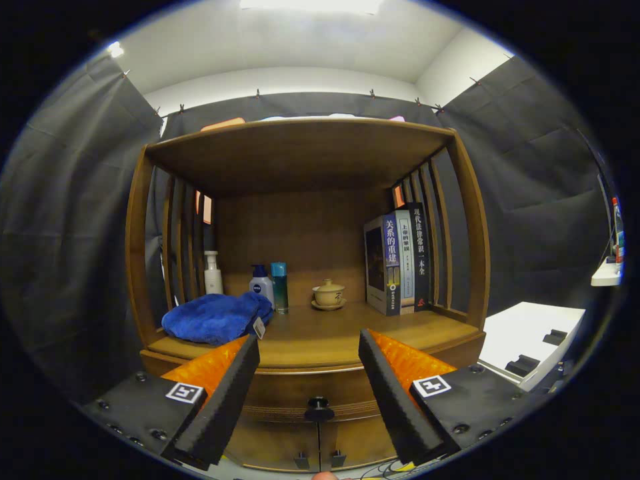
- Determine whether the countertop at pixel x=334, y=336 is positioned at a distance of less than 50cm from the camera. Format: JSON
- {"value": true}
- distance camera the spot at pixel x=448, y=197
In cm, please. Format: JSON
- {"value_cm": 110.9}
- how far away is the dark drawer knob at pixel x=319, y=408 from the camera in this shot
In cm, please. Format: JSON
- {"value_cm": 20.8}
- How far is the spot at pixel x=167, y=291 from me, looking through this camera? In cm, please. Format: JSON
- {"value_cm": 34.2}
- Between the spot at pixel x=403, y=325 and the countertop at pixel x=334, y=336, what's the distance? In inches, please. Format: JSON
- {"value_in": 5.5}
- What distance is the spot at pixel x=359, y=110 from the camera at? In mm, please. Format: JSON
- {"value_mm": 1178}
